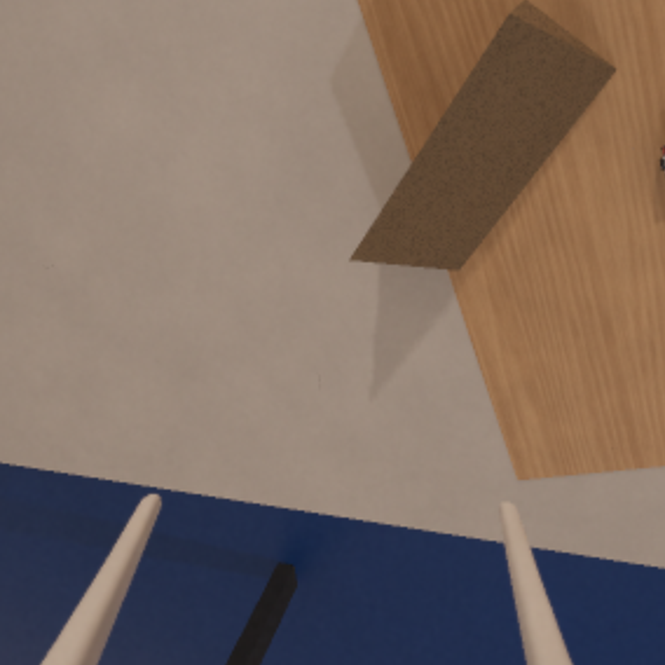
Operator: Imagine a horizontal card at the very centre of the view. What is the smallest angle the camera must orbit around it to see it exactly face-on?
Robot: 36°.
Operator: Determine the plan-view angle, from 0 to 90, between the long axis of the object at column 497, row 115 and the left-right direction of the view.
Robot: 61°.
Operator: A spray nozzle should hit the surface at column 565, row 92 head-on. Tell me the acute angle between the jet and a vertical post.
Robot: 49°.
